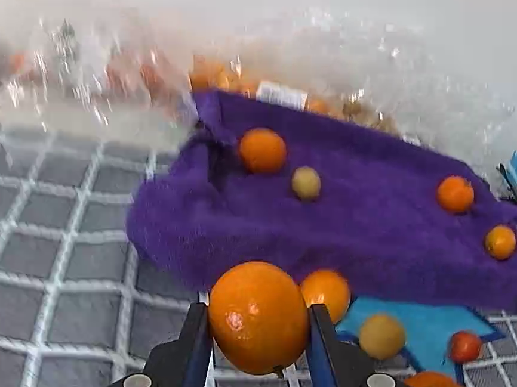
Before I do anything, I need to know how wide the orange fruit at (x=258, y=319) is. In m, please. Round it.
About 0.03 meters, judging by the image.
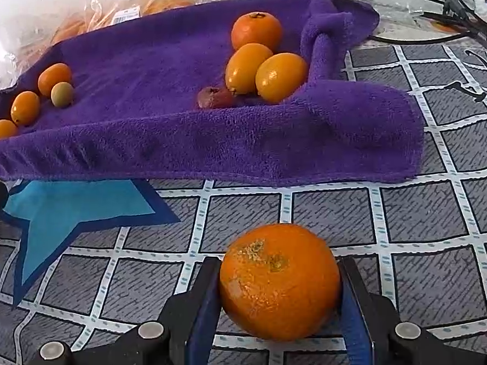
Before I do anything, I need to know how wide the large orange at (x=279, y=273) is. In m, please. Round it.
About 0.04 meters, judging by the image.
